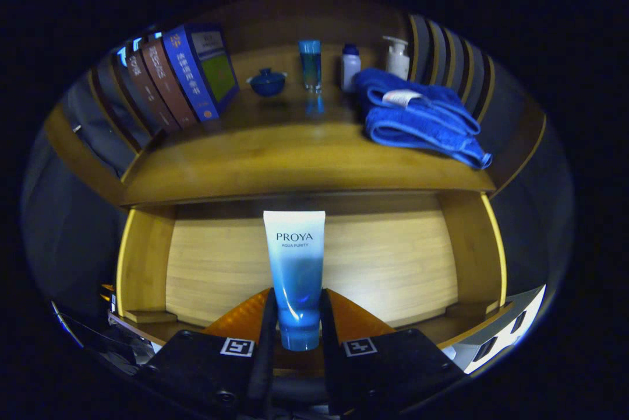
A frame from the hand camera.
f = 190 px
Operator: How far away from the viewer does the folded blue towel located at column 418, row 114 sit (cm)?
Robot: 14.5 centimeters
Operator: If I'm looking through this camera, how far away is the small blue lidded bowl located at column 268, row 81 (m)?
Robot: 0.234 meters
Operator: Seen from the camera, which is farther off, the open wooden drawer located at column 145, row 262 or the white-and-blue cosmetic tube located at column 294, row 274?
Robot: the open wooden drawer
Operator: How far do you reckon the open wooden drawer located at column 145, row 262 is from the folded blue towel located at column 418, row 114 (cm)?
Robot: 42.5 centimeters
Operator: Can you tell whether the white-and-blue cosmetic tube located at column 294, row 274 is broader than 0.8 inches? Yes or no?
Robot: yes
